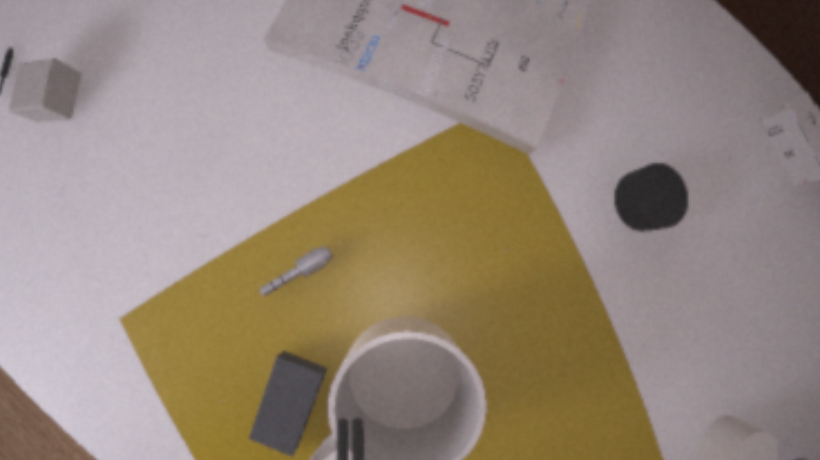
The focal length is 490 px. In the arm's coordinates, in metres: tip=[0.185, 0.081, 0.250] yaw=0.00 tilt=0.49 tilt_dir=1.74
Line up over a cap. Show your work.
Cap: at (651, 197)
Spot straight below the gripper: (372, 350)
Error right in the picture: about 0.176 m
Error up in the picture: about 0.097 m
Picture right, in the arm's axes = (cos(yaw), sin(yaw)) = (cos(0.00), sin(0.00)) = (1.000, 0.000)
Picture up, in the arm's axes = (-sin(yaw), cos(yaw)) = (0.000, 1.000)
Move = error right * picture right + error up * picture up = 0.176 * (1.000, 0.000) + 0.097 * (0.000, 1.000) = (0.176, 0.097) m
Target = tip + move = (0.185, 0.081) + (0.176, 0.097) = (0.361, 0.178) m
Distance to move = sqrt(0.176^2 + 0.097^2) = 0.201 m
Lined up to begin with (within 0.02 m)? 0.201 >= 0.02, so no
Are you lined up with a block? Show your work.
Block: at (287, 403)
Spot straight below the gripper: (372, 350)
Error right in the picture: about -0.052 m
Error up in the picture: about -0.031 m
Picture right, in the arm's axes = (cos(yaw), sin(yaw)) = (cos(0.00), sin(0.00)) = (1.000, 0.000)
Picture up, in the arm's axes = (-sin(yaw), cos(yaw)) = (0.000, 1.000)
Move = error right * picture right + error up * picture up = -0.052 * (1.000, 0.000) + (-0.031) * (0.000, 1.000) = (-0.052, -0.031) m
Target = tip + move = (0.185, 0.081) + (-0.052, -0.031) = (0.133, 0.050) m
Distance to move = sqrt((-0.052)^2 + (-0.031)^2) = 0.061 m
Lined up (within 0.02 m)? 0.061 >= 0.02, so no
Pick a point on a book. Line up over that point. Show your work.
Book: at (434, 23)
Spot straight below the gripper: (372, 350)
Error right in the picture: about 0.043 m
Error up in the picture: about 0.212 m
Picture right, in the arm's axes = (cos(yaw), sin(yaw)) = (cos(0.00), sin(0.00)) = (1.000, 0.000)
Picture up, in the arm's axes = (-sin(yaw), cos(yaw)) = (0.000, 1.000)
Move = error right * picture right + error up * picture up = 0.043 * (1.000, 0.000) + 0.212 * (0.000, 1.000) = (0.043, 0.212) m
Target = tip + move = (0.185, 0.081) + (0.043, 0.212) = (0.228, 0.293) m
Distance to move = sqrt(0.043^2 + 0.212^2) = 0.216 m
Lined up to begin with (within 0.02 m)? 0.216 >= 0.02, so no
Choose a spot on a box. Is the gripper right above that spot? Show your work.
Box: at (801, 139)
Spot straight below the gripper: (372, 350)
Error right in the picture: about 0.328 m
Error up in the picture: about 0.154 m
Picture right, in the arm's axes = (cos(yaw), sin(yaw)) = (cos(0.00), sin(0.00)) = (1.000, 0.000)
Picture up, in the arm's axes = (-sin(yaw), cos(yaw)) = (0.000, 1.000)
Move = error right * picture right + error up * picture up = 0.328 * (1.000, 0.000) + 0.154 * (0.000, 1.000) = (0.328, 0.154) m
Target = tip + move = (0.185, 0.081) + (0.328, 0.154) = (0.513, 0.235) m
Distance to move = sqrt(0.328^2 + 0.154^2) = 0.362 m
Lined up (within 0.02 m)? 0.362 >= 0.02, so no
